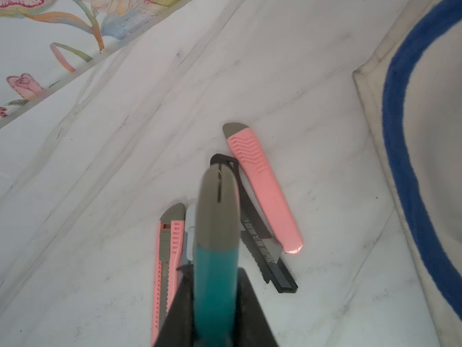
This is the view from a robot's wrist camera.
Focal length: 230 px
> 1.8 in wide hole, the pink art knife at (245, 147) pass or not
yes
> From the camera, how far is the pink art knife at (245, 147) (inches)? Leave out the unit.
10.9
